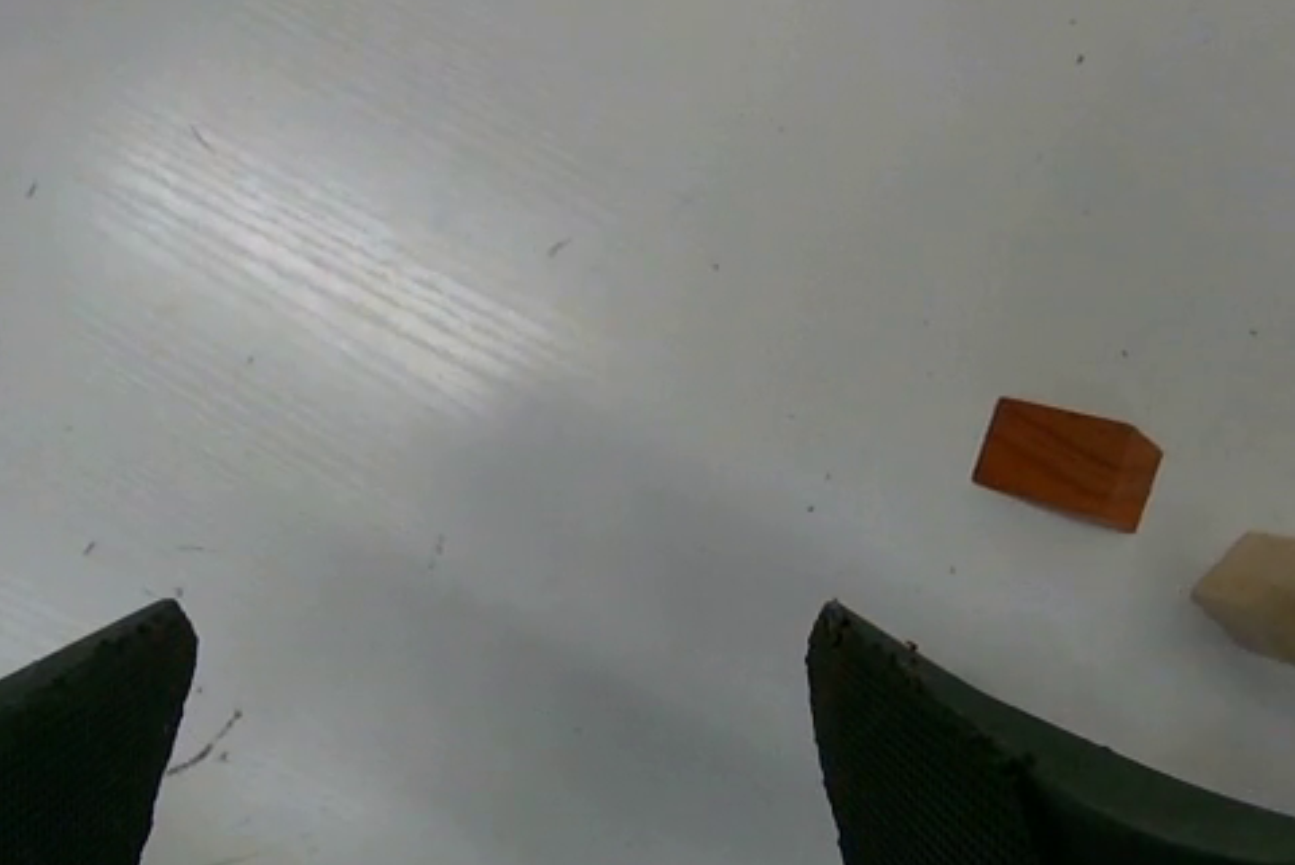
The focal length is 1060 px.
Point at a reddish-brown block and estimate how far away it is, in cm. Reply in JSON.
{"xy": [1083, 464], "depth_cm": 32.3}
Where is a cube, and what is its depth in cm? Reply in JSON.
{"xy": [1264, 586], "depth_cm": 32.5}
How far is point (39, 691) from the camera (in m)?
0.109
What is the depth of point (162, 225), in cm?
33.2
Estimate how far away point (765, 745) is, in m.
0.351
